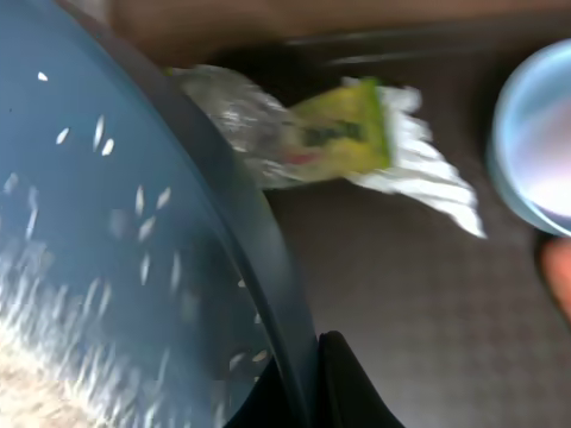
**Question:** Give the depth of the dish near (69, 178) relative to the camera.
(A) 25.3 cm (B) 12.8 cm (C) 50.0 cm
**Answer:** (B)

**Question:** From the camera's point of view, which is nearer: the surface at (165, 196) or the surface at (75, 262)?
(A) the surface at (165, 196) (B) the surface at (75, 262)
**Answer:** (A)

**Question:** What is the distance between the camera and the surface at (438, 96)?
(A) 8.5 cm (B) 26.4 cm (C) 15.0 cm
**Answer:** (B)

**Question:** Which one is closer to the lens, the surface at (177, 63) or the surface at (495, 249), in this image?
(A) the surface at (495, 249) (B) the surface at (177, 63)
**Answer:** (A)

